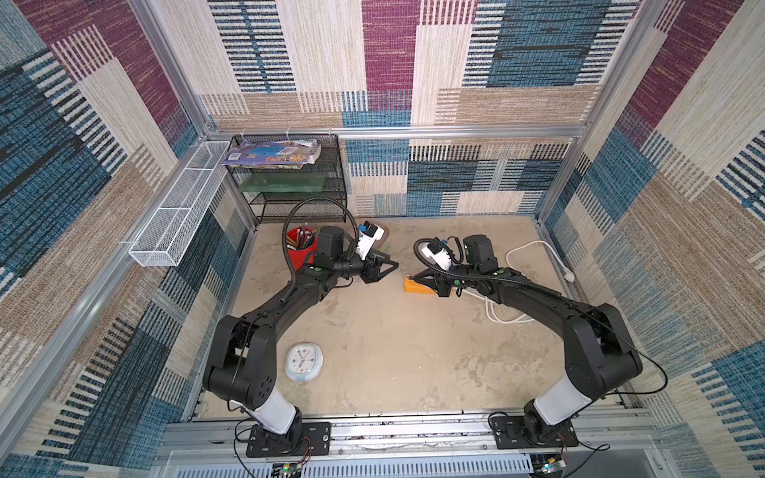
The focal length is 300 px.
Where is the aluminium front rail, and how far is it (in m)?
(604, 445), 0.703 m
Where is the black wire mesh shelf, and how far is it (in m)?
(316, 191), 0.951 m
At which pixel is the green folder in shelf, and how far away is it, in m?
(257, 182), 1.008 m
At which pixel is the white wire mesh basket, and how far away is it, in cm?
(159, 243), 70.6 cm
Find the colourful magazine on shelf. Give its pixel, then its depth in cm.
(293, 154), 83.0 cm
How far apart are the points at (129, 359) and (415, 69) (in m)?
0.994
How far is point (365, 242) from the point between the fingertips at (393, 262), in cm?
11.7
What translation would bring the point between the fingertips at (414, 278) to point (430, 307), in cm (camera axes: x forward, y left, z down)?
12.9, -6.4, 10.6
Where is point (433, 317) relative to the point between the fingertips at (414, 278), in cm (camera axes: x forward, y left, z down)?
10.9, -6.9, 13.4
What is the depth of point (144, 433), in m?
0.706
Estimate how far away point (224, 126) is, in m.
0.943
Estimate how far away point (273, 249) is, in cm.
114.4
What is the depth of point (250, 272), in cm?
107.6
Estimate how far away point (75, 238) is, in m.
0.552
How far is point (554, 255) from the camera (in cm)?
112.6
